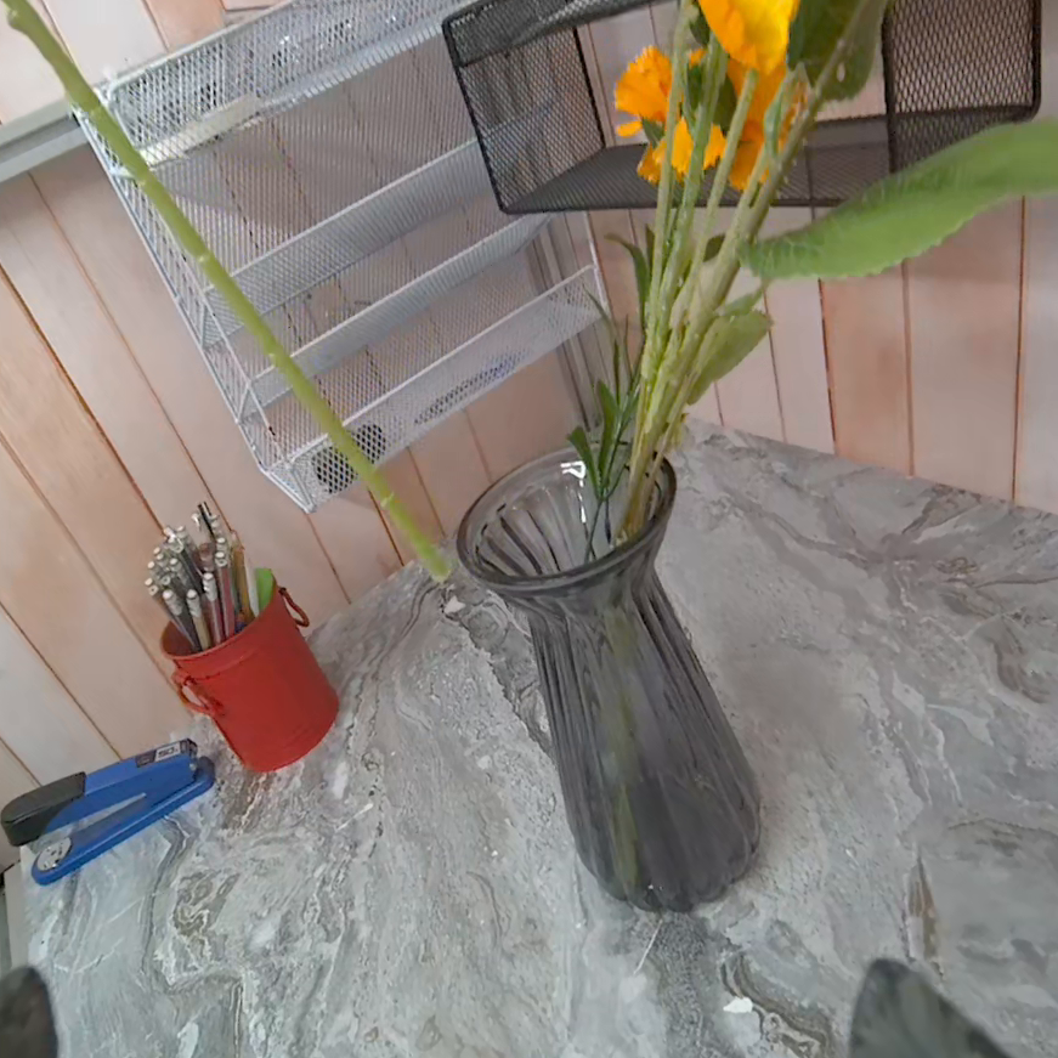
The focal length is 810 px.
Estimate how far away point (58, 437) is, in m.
0.669
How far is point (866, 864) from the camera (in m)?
0.409
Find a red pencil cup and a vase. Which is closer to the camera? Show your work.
Red pencil cup: at (254, 689), depth ~ 59.7 cm
Vase: at (631, 713), depth ~ 36.5 cm
Compare the depths: 36.5 < 59.7
Closer to the camera: vase
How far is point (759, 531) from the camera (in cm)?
63.9
